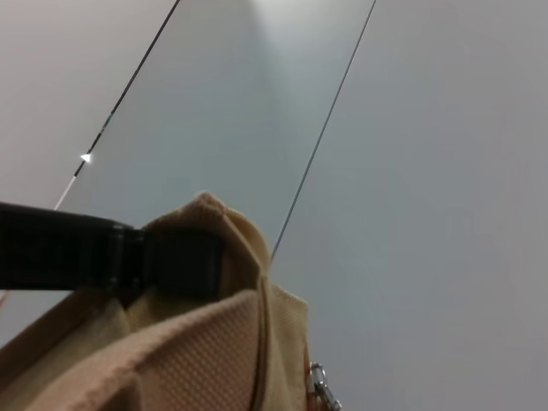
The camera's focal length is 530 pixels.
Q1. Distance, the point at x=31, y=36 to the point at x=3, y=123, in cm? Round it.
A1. 13

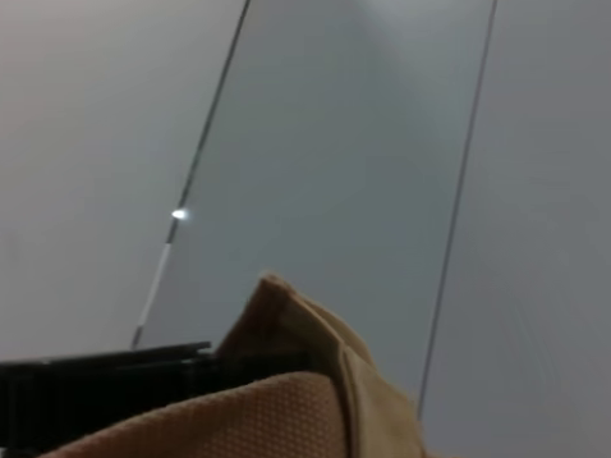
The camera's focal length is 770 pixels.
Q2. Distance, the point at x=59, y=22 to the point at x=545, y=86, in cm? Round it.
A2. 53

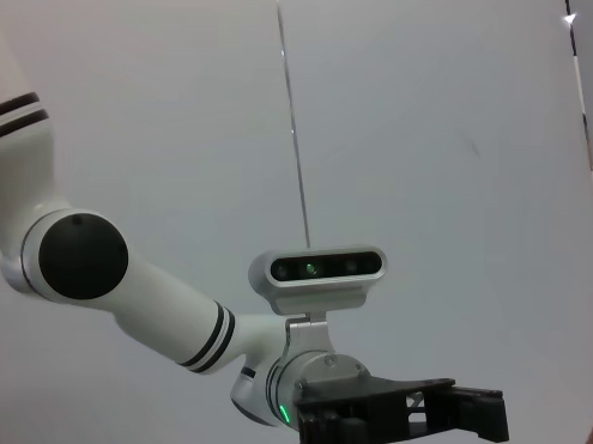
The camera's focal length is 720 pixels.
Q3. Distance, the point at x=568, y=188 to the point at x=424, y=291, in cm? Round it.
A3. 25

